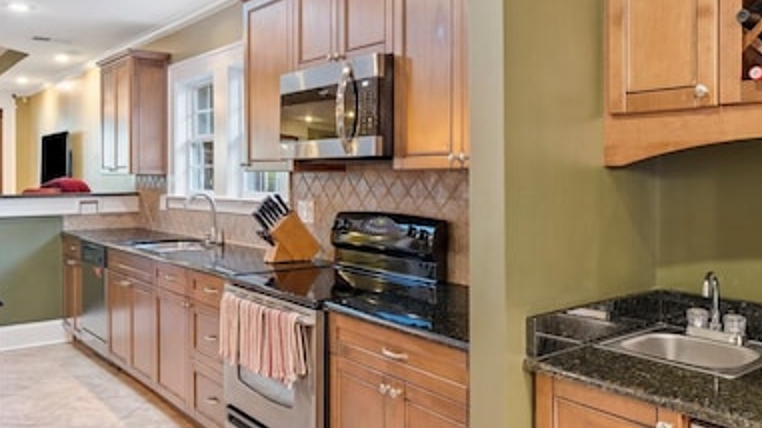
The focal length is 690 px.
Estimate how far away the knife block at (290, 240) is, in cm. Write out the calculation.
Edges: (267, 248), (320, 248)
True size: about 27.4 cm
Size in the image = 320 - 267 = 53 px
Distance from the camera = focal length * true size / size in the image = 690 * 27.4 / 53 = 356.7 cm
